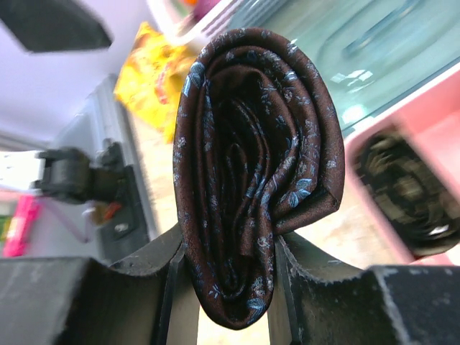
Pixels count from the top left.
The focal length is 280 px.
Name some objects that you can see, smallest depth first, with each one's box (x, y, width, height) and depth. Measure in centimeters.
1. pink plastic object: [345, 64, 115, 200], 27.7 cm
2. clear plastic container: [260, 0, 200, 135], 35.1 cm
3. yellow plastic bag: [114, 22, 82, 120], 55.7 cm
4. pink plastic object: [3, 195, 37, 62], 70.6 cm

